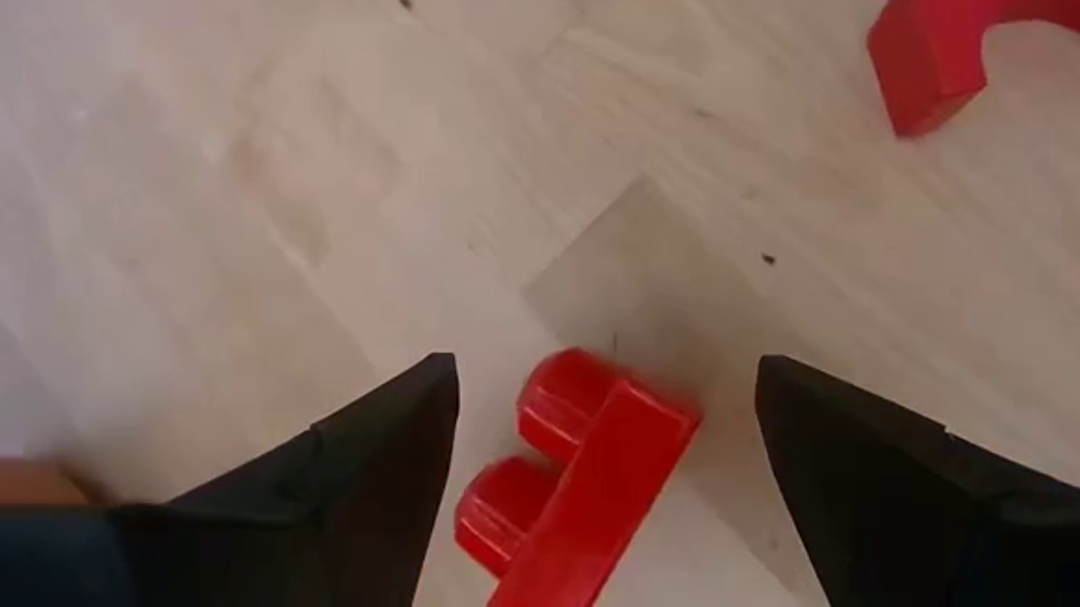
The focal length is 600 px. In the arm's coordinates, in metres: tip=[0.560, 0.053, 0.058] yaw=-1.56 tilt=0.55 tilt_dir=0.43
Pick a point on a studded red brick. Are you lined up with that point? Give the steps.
Studded red brick: at (576, 477)
Spot straight below the gripper: (634, 381)
Gap right in the image ≈ -0.013 m
Gap up in the image ≈ -0.021 m
Image right, in the arm's axes = (cos(yaw), sin(yaw)) = (cos(-1.56), sin(-1.56)) = (0.011, -1.000)
Image up, in the arm's axes = (-sin(yaw), cos(yaw)) = (1.000, 0.011)
Move = gap right × image right + gap up × image up = -0.013 × (0.011, -1.000) + (-0.021) × (1.000, 0.011) = (-0.021, 0.013) m
Goal = tip + move = (0.560, 0.053) + (-0.021, 0.013) = (0.539, 0.066) m
Length of the move = √((-0.021)² + 0.013²) = 0.025 m
Lined up (within 0.02 m)? 0.025 ≥ 0.02, so no
